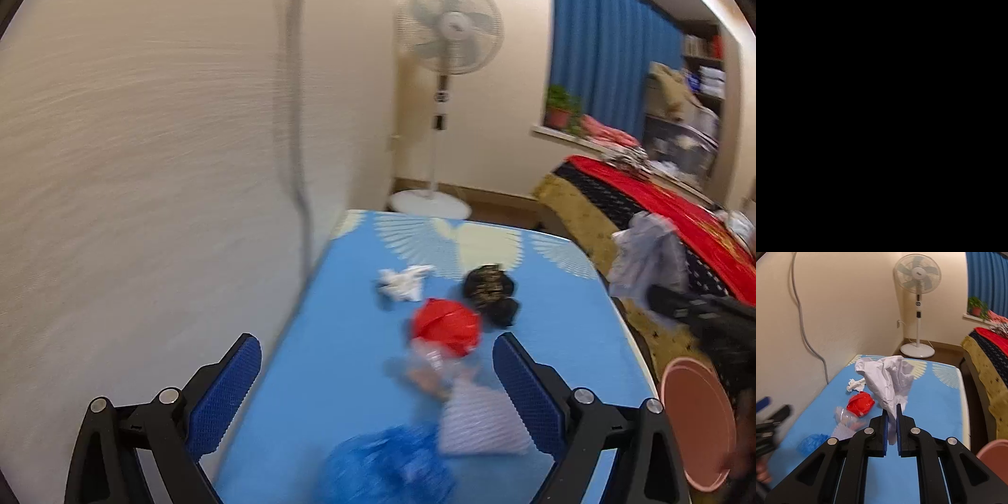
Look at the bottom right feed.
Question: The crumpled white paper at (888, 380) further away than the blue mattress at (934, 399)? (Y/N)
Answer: N

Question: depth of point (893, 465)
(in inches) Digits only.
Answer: 7.5

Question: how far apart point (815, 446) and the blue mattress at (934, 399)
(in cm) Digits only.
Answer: 34.1

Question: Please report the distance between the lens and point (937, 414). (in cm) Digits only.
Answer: 27.1

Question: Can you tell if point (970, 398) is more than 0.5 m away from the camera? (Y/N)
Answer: Y

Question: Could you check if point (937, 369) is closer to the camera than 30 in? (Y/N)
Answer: Y

